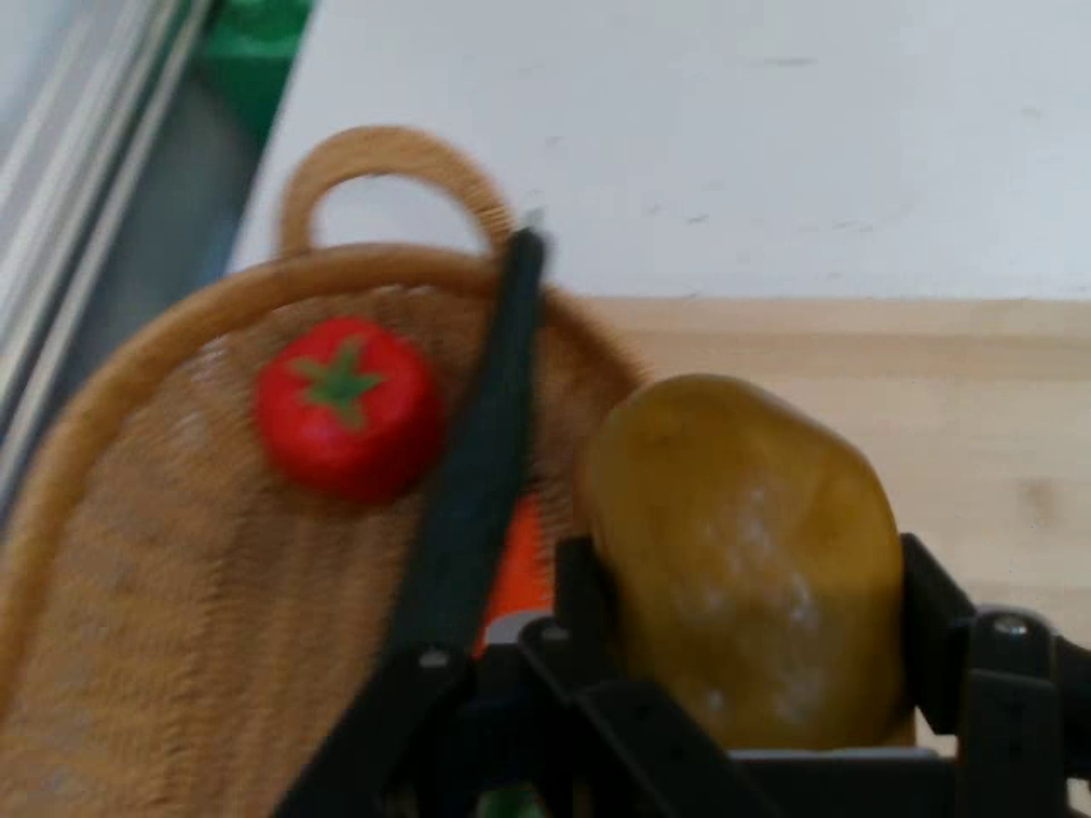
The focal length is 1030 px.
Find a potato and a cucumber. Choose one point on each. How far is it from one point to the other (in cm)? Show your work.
Potato: at (750, 553), depth ≈ 15.3 cm
Cucumber: at (469, 495), depth ≈ 37.2 cm
Gap in the image plane ≈ 5.9 cm
Depth gap = 37.2 - 15.3 = 21.9 cm
Straight-line distance = sqrt(gap in the image plane^2 + depth gap^2) = sqrt(5.9^2 + 21.9^2) = 22.7 cm
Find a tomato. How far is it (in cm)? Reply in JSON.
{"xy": [345, 406], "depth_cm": 41.1}
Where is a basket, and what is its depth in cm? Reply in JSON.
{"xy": [137, 546], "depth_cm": 43.8}
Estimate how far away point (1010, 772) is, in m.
0.101
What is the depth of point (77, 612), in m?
0.417
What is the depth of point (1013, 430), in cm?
44.7
